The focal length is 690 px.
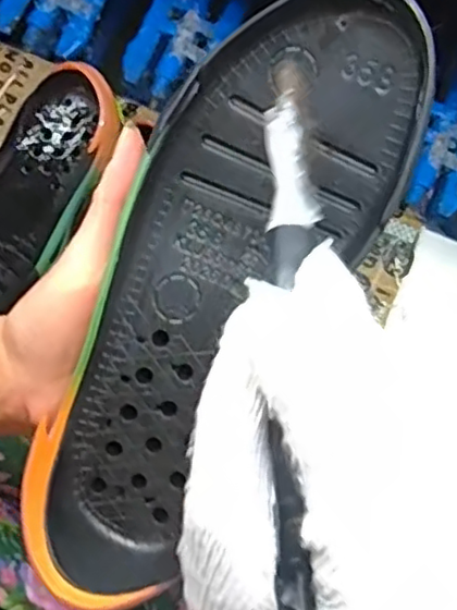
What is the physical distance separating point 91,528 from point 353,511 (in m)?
0.138

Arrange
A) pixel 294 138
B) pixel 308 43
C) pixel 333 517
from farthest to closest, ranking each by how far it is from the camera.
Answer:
pixel 308 43, pixel 294 138, pixel 333 517

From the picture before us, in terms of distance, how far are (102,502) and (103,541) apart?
0.050 feet

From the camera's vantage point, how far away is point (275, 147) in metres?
0.217

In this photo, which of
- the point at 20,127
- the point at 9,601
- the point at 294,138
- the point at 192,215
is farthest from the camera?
the point at 20,127

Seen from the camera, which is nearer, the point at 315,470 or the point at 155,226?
the point at 315,470

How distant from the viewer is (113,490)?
293 millimetres

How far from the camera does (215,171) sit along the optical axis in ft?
0.919

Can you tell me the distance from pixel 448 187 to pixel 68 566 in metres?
0.528

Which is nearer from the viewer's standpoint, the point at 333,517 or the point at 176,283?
the point at 333,517

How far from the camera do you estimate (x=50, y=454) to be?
0.280 meters

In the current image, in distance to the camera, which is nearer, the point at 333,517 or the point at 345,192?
the point at 333,517

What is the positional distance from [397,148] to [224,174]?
0.071 metres

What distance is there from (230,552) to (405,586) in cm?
5.0

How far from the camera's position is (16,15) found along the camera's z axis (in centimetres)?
71.1

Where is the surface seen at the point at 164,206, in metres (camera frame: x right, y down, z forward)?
(-0.026, -0.040, 0.280)

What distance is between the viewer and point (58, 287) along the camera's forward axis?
28.7 cm

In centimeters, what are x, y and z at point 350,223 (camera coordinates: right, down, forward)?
(4.8, -3.2, 26.4)

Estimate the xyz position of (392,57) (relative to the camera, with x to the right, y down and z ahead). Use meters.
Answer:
(0.060, -0.091, 0.246)

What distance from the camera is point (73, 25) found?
0.707 metres

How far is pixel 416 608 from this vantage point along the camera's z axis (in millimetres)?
175

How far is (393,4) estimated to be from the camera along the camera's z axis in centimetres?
23.8

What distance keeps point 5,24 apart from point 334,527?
68.0cm
